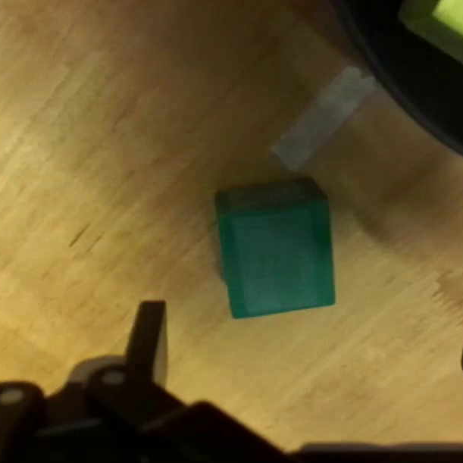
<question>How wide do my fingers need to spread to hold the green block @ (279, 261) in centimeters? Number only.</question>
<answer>3.7</answer>
